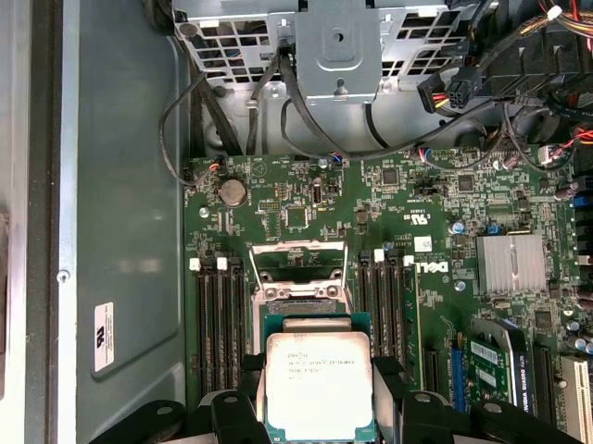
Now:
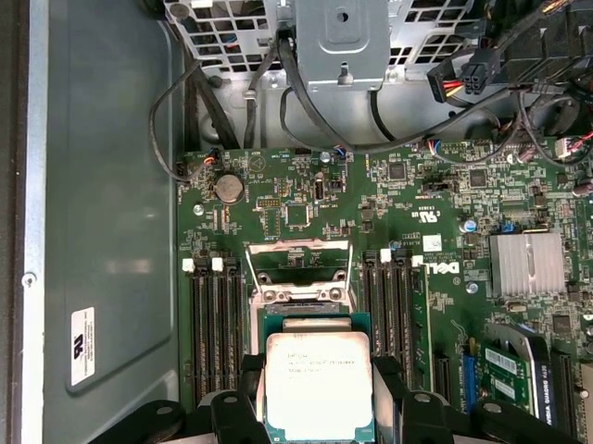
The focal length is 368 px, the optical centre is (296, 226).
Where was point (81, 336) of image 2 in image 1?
[102, 327]
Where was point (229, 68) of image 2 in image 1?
[232, 80]
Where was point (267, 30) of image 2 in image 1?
[268, 46]
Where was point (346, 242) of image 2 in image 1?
[342, 243]
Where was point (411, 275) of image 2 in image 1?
[403, 273]
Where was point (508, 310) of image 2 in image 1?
[493, 306]
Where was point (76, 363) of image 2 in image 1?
[98, 351]
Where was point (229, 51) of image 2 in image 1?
[233, 64]
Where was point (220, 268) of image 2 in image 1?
[224, 267]
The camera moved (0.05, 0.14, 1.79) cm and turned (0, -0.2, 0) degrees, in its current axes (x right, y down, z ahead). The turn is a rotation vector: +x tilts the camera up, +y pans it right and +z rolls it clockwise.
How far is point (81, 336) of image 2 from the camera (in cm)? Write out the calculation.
Match in image 1: (102, 327)
Lens distortion: small
Corrected for the turn = (102, 327) rotated by (0, 0.2, 0) degrees = (104, 327)
Shift in x = 104 - 81 = 23 px
Pixels from centre = 104 - 296 = -192 px
Depth = (focal length · move right - pixels from centre · move ahead) / shift = (368 · 0.05 - (-192) · 1.79) / 23 = (18.4 - (-343.68)) / 23 = 362.08 / 23 = 15.7 cm
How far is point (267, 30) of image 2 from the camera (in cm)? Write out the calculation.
Match in image 1: (268, 46)
Lens distortion: small
Corrected for the turn = (268, 46) rotated by (0, 0.2, 0) degrees = (269, 46)
Shift in y = 46 - 30 = 16 px
Pixels from centre = 46 - 226 = -180 px
Depth = (focal length · move down - pixels from centre · move ahead) / shift = (368 · 0.14 - (-180) · 1.79) / 16 = (51.52 - (-322.2)) / 16 = 373.72 / 16 = 23.4 cm
